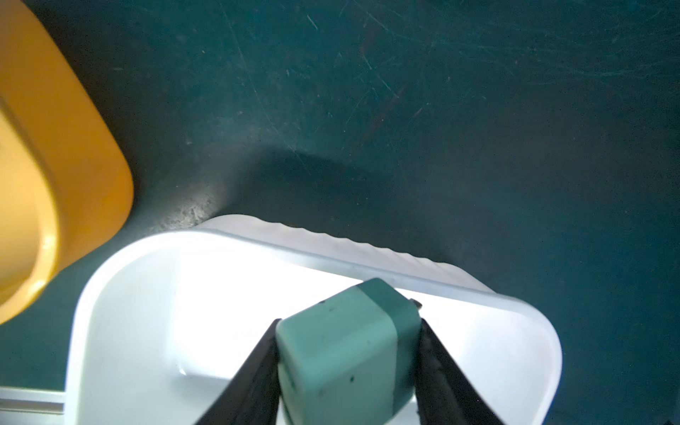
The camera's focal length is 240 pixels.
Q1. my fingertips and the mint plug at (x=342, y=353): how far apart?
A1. Approx. 27 millimetres

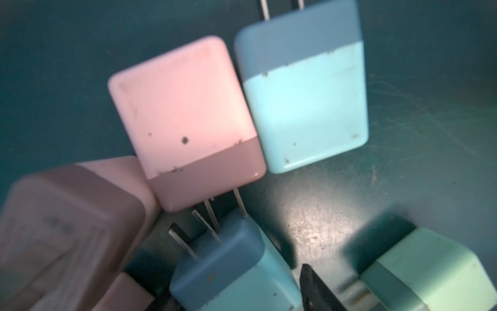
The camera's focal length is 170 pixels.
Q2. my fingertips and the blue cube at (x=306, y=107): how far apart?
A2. Approx. 80 millimetres

